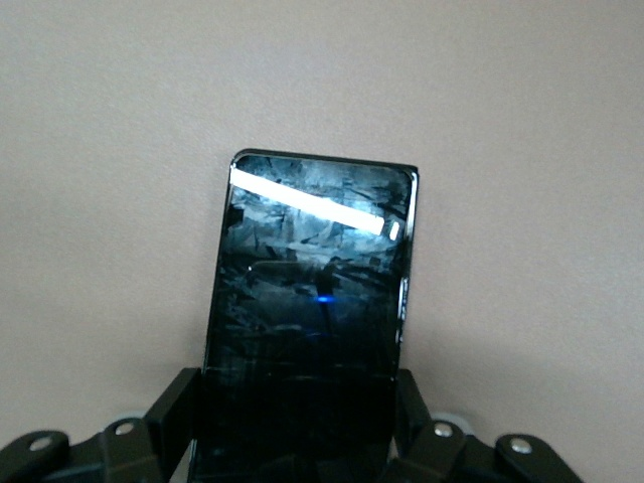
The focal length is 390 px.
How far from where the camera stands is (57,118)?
158 millimetres

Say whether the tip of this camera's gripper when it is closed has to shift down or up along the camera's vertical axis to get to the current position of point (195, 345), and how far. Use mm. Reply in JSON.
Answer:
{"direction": "up", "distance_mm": 20}

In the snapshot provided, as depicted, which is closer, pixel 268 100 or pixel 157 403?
pixel 157 403

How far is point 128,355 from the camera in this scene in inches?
5.99

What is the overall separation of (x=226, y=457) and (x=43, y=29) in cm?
18.6

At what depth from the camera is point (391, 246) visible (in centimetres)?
14.2

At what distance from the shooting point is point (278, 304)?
0.142 m

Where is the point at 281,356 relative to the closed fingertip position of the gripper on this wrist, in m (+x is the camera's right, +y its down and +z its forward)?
(-0.005, -0.019, -0.023)

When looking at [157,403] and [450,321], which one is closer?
[157,403]

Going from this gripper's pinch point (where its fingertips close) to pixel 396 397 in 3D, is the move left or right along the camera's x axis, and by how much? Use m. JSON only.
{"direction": "right", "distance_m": 0.036}

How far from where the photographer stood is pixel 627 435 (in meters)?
0.148

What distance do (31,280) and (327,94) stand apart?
0.461 feet

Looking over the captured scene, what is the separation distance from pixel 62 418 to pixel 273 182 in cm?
12.4

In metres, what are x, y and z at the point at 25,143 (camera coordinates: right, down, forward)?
(-0.122, -0.041, 0.158)

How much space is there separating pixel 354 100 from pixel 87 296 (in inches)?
5.23

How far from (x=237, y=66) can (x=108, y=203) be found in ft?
0.251

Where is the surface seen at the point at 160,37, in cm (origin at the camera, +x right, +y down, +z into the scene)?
(-6.8, -8.5, 16.0)

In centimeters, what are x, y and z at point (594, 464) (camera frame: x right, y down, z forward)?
(10.3, 8.4, 14.7)

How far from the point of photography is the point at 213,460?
0.455ft

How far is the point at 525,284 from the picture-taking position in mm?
152

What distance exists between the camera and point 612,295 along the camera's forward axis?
0.495ft

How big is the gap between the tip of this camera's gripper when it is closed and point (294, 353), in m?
0.030

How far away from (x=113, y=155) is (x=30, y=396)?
0.101 metres

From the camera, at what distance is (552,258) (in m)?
0.152
